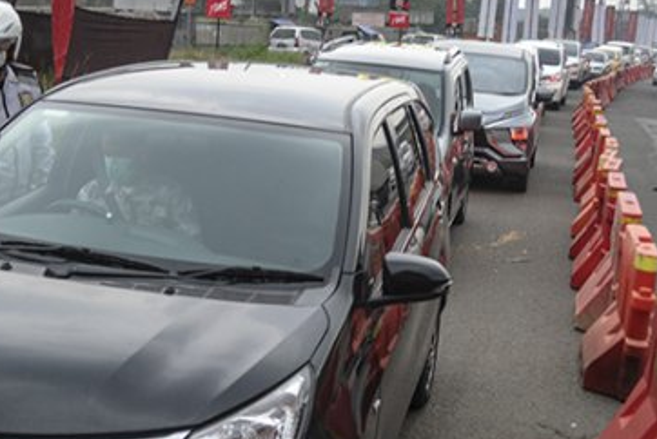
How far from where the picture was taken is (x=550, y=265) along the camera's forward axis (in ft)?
31.0

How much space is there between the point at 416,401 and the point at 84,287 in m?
2.64

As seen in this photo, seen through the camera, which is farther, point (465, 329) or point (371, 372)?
point (465, 329)

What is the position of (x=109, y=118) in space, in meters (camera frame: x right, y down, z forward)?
(-0.87, -0.40, 4.14)

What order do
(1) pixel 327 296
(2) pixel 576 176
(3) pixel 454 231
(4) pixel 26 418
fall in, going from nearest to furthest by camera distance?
(4) pixel 26 418 < (1) pixel 327 296 < (3) pixel 454 231 < (2) pixel 576 176

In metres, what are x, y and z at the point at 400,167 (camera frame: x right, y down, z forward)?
(0.32, -0.24, 4.83)

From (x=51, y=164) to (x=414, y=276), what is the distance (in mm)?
1525

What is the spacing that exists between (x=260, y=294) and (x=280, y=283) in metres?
0.12

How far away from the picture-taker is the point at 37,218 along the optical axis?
3807 mm

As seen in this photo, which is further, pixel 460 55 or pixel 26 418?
pixel 460 55

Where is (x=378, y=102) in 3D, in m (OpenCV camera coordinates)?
(0.22, -0.53, 4.79)

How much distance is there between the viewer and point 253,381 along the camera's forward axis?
2.85 m

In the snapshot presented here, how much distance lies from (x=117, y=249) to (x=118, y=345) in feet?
2.47

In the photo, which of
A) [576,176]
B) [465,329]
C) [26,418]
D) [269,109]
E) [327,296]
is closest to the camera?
[26,418]

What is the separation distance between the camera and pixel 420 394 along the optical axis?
552 centimetres

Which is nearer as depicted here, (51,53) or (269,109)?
(269,109)

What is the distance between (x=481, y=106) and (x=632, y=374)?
7.55 meters

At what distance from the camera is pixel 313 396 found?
291cm

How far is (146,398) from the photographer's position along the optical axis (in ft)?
8.90

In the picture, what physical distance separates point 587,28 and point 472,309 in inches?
2567

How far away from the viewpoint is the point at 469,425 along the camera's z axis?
545 cm

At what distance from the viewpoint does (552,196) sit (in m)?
13.3

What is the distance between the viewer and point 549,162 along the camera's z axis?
16.8m
